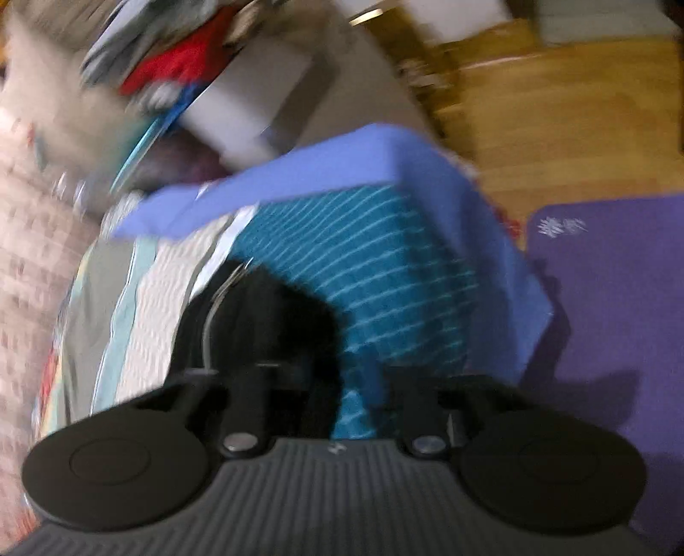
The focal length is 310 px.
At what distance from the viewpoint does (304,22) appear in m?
0.362

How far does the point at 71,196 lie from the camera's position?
0.969 m

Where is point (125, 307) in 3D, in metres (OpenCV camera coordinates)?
(-0.389, 0.062, 0.499)

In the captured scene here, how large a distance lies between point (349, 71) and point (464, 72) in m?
0.865

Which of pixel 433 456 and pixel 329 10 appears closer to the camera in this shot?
pixel 433 456

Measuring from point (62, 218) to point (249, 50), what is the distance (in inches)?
47.94

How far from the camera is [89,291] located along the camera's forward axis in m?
0.557

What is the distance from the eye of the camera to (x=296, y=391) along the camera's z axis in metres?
0.086

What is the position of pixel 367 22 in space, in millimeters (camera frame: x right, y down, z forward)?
(101, -774, 751)

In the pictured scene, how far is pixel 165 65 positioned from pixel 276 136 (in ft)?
0.583

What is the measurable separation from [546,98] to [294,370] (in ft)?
3.647

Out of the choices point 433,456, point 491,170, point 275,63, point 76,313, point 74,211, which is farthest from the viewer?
point 74,211

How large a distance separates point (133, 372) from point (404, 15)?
109.0 centimetres

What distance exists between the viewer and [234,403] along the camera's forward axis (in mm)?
69

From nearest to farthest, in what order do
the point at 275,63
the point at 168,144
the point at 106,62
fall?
the point at 106,62 → the point at 275,63 → the point at 168,144

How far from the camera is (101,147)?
1.488 ft

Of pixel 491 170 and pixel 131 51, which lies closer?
pixel 131 51

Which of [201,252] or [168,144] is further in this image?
[168,144]

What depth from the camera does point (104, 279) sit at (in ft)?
1.795

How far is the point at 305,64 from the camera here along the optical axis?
39.6 cm

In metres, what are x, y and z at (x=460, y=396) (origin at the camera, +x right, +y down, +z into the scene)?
(0.033, 0.032, 0.074)

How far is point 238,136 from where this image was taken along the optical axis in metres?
0.380

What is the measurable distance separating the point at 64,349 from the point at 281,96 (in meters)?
0.735
